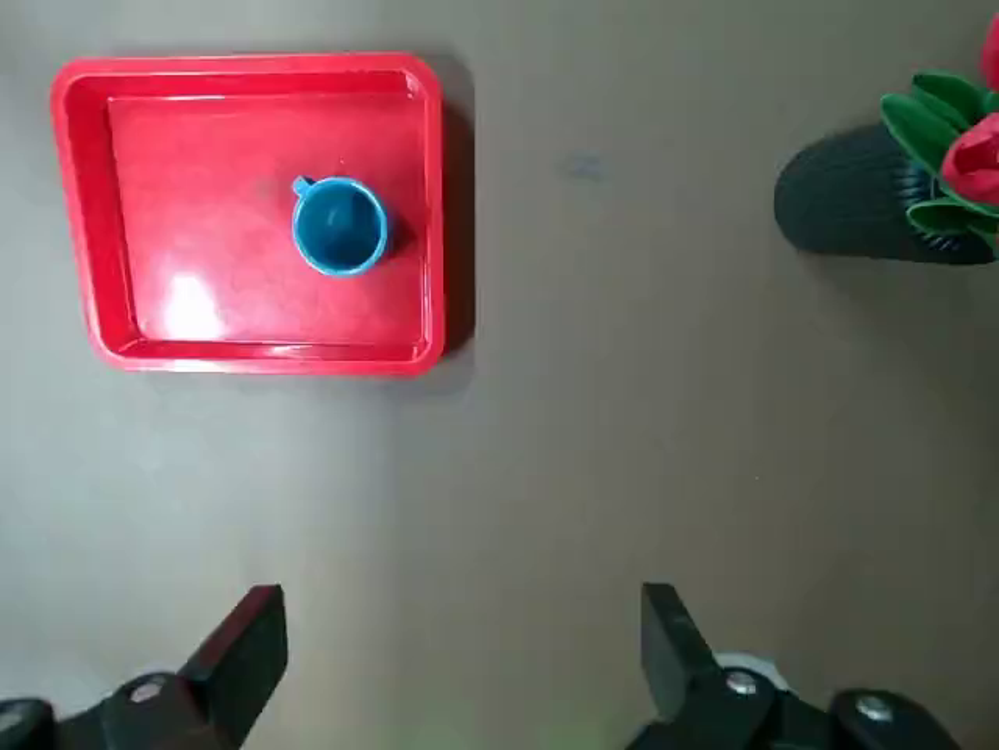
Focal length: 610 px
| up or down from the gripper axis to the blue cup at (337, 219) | up |
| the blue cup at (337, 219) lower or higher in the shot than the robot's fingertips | higher |
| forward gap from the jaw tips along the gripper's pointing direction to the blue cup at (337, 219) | 0.386 m |
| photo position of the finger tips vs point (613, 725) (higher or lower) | higher |
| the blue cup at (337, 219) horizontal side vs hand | left |
